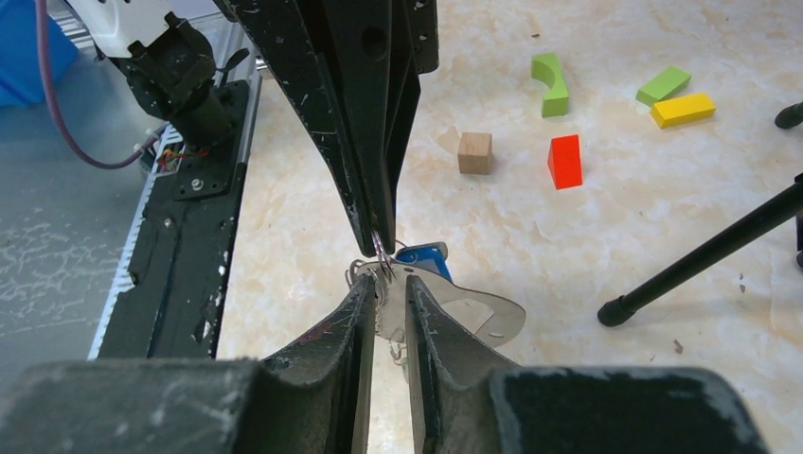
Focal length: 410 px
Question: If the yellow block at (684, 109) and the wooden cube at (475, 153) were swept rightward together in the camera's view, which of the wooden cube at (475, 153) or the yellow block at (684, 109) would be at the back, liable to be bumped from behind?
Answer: the wooden cube

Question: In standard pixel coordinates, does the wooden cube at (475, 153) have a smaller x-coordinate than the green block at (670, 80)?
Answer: yes

